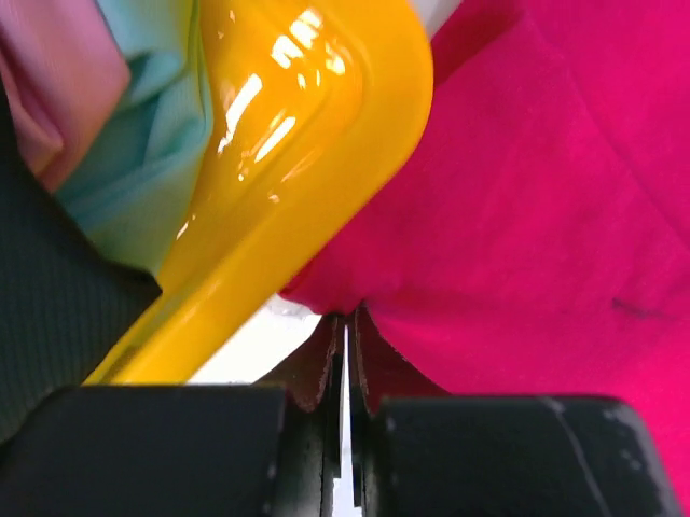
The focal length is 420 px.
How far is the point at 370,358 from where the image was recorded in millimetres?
93

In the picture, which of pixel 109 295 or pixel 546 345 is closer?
pixel 109 295

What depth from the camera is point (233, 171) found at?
129mm

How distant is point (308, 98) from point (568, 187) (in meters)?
0.09

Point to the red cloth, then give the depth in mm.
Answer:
(539,215), 146 mm

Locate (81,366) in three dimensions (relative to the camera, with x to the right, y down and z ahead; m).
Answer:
(-0.060, 0.024, 0.093)

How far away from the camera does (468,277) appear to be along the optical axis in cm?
15.2

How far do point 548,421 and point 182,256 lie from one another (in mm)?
125

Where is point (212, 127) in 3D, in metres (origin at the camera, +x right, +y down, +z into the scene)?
(-0.038, -0.036, 0.115)

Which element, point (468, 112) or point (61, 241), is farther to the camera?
point (468, 112)

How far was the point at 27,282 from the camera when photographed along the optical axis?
0.08 meters

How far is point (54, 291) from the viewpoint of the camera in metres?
0.08

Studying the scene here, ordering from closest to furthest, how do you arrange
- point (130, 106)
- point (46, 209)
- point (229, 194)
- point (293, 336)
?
point (46, 209) < point (130, 106) < point (229, 194) < point (293, 336)

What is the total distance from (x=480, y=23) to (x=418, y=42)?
66mm

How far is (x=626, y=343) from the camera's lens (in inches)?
6.64

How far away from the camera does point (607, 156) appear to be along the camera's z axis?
0.14 meters

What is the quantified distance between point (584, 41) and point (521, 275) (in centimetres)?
7.7

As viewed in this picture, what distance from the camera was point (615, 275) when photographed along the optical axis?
0.15 meters
